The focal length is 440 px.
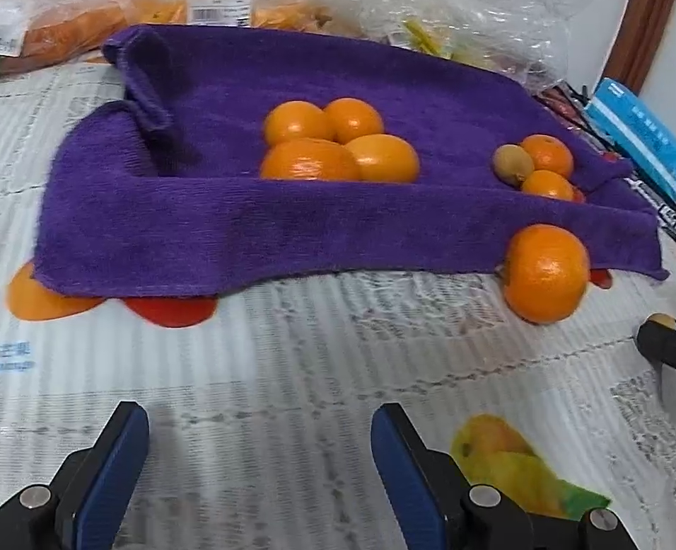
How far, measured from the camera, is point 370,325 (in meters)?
0.163

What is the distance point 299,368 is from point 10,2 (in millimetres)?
329

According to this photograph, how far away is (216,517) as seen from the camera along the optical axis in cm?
10.0

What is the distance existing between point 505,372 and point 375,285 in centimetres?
6.5

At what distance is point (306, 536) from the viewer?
4.03 inches

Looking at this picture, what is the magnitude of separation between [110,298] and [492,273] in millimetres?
171

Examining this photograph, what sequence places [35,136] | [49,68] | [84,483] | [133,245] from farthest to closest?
[49,68]
[35,136]
[133,245]
[84,483]

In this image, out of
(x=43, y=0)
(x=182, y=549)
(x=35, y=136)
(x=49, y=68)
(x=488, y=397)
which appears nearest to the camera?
(x=182, y=549)

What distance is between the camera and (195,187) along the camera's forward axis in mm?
132

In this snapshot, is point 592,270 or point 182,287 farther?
point 592,270

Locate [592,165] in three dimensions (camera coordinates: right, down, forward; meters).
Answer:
(0.199, -0.084, 0.286)

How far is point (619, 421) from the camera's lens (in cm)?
16.3

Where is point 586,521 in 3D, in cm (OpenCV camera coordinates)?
(5.4, 4.8, 6.8)

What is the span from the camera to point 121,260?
13.4cm

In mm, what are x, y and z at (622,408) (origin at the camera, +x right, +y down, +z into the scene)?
(140, 60, 170)

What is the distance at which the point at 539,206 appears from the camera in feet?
0.635

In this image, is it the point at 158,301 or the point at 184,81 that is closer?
the point at 158,301

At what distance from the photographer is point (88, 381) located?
11.4cm

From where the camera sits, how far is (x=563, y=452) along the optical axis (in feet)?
0.473

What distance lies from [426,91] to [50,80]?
0.298 metres

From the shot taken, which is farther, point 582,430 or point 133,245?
point 582,430

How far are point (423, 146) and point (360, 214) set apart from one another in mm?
135

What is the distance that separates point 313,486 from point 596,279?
216 mm
